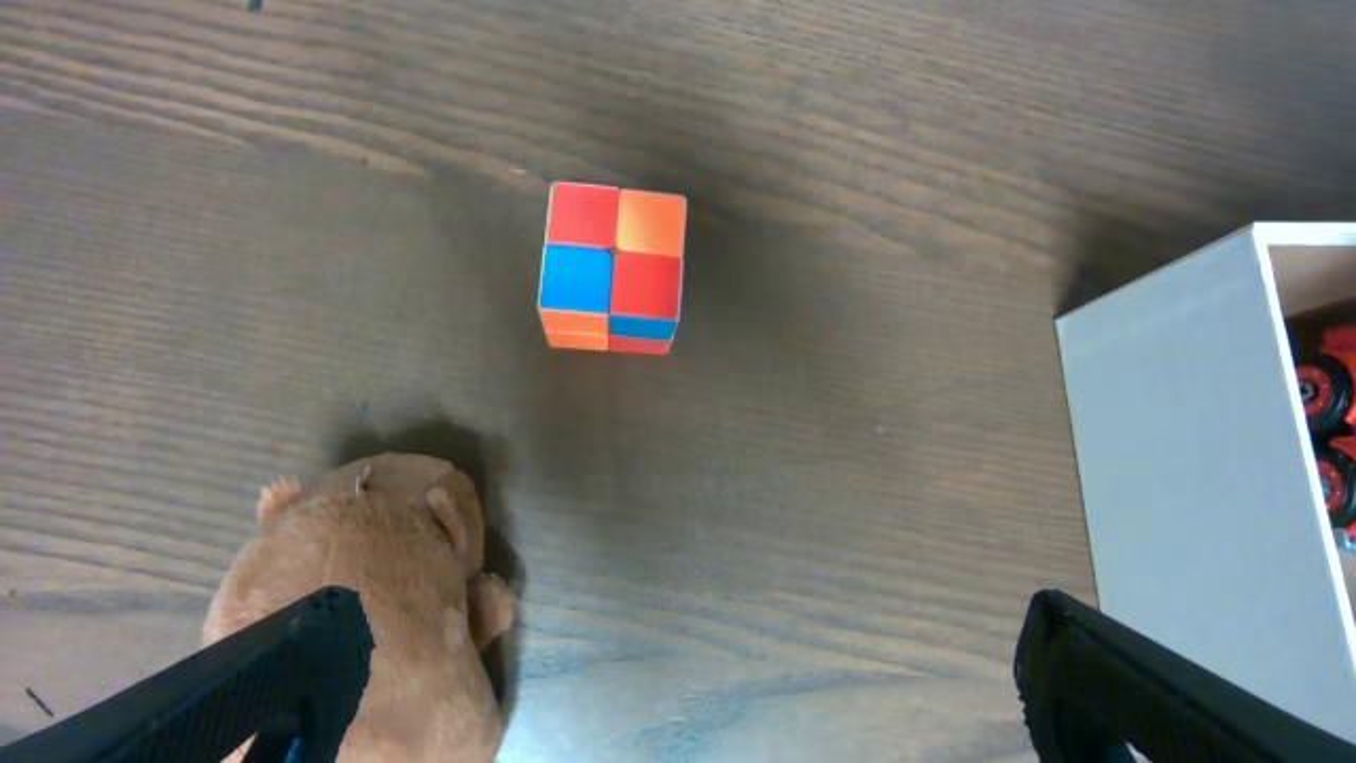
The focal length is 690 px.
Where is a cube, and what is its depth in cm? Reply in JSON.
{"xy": [609, 289], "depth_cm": 24.2}
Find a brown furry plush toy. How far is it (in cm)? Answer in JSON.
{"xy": [373, 530], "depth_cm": 19.5}
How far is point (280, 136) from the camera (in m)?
0.29
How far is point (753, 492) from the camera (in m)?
0.28
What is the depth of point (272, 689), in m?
0.08
